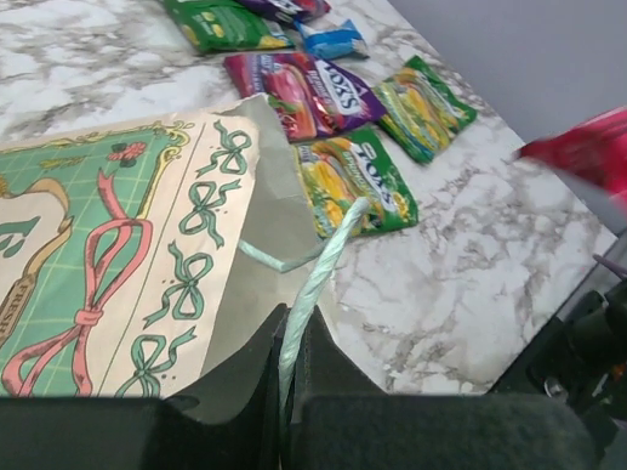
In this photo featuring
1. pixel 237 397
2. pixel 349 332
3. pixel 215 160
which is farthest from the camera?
pixel 349 332

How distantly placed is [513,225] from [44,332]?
1.964ft

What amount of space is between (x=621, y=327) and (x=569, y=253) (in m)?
0.184

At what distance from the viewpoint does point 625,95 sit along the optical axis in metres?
0.679

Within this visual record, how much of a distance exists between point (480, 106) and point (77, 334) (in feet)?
2.458

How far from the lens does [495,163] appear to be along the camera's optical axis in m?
0.703

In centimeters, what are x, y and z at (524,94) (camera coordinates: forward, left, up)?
(77.5, -34.4, 22.9)

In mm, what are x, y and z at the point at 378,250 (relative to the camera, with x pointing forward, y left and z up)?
(521, -72, -18)

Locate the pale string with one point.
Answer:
(311, 292)

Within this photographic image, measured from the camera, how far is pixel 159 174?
20.2cm

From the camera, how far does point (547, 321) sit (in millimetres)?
563

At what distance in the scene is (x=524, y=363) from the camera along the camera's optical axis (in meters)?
0.510

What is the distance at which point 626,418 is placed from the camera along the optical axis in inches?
20.49

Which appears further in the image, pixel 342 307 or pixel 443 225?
pixel 443 225

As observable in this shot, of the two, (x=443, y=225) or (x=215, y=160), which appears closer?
(x=215, y=160)

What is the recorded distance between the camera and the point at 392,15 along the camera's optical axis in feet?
2.726

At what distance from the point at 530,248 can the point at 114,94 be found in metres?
0.537

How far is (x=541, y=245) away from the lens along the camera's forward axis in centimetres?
63.7
